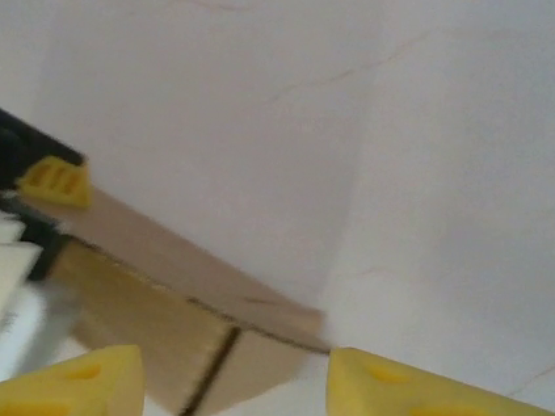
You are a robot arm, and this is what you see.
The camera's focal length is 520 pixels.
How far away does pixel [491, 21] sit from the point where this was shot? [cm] Approximately 42.6 cm.
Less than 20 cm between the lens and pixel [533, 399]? No.
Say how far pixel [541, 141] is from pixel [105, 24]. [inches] Approximately 15.7 in.
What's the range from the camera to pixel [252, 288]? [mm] Approximately 363 mm.
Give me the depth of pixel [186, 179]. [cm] Approximately 41.2 cm.
